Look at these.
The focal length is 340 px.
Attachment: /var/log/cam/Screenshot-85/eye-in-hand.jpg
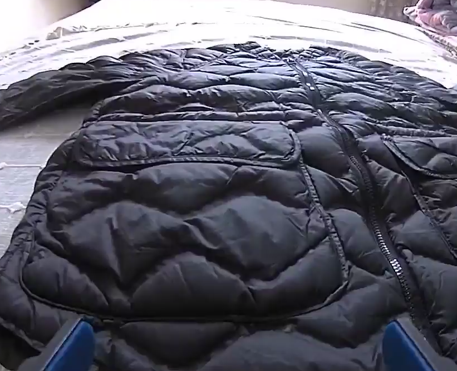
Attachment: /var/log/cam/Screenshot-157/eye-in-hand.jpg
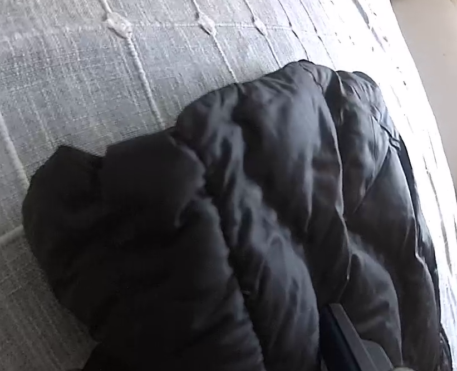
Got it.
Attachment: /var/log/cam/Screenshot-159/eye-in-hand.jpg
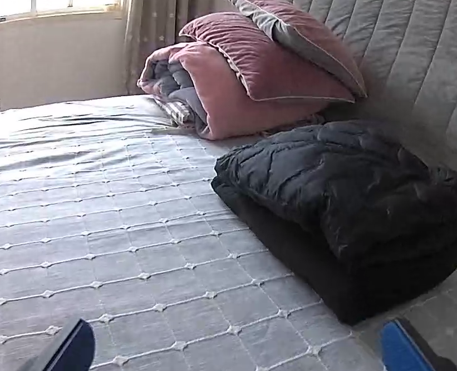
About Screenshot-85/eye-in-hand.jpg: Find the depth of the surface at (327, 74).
19.3 inches.
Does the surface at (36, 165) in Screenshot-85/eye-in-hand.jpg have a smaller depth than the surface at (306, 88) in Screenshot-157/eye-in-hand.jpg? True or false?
False.
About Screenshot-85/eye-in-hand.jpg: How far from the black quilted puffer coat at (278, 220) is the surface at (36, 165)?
11.2 inches.
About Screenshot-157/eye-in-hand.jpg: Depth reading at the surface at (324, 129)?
5.3 inches.
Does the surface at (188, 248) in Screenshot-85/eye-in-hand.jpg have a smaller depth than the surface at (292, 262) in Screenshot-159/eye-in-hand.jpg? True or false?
True.
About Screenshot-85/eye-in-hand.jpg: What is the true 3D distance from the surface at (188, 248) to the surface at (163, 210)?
1.6 inches.
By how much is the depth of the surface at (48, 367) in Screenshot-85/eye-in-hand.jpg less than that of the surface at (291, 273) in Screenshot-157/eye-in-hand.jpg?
0.9 inches.
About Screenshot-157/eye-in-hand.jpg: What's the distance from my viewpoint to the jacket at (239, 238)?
3.5 inches.
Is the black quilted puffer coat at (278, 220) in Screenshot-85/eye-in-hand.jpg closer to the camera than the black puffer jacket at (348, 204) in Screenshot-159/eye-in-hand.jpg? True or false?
True.
